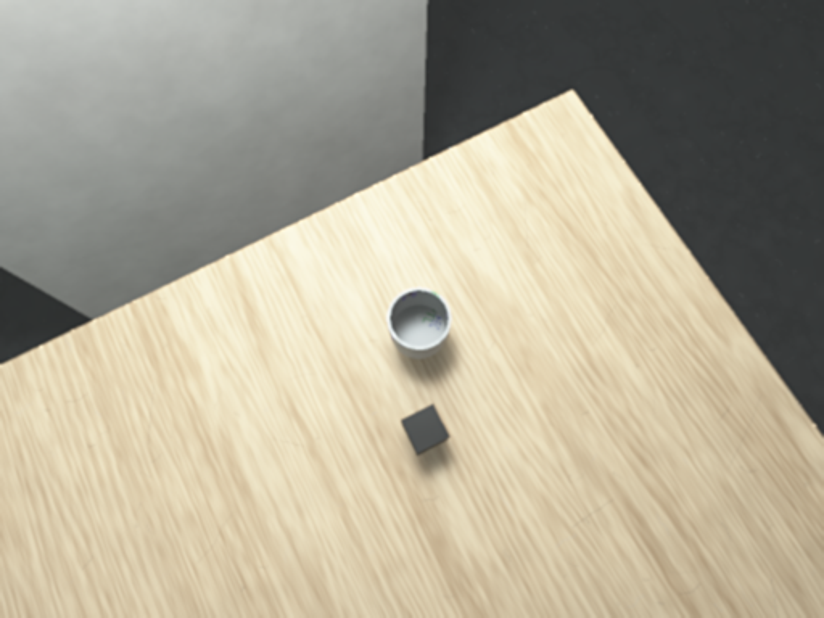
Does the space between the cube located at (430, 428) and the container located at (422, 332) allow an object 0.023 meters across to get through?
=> Yes
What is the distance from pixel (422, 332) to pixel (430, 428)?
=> 0.085 meters
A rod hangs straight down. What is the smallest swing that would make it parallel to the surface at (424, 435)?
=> 90°
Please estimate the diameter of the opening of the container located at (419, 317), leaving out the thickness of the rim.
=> 0.046 meters
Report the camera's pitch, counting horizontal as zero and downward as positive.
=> 73°
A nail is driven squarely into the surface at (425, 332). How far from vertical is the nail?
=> 0°
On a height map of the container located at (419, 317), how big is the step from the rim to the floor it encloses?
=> 0.036 meters
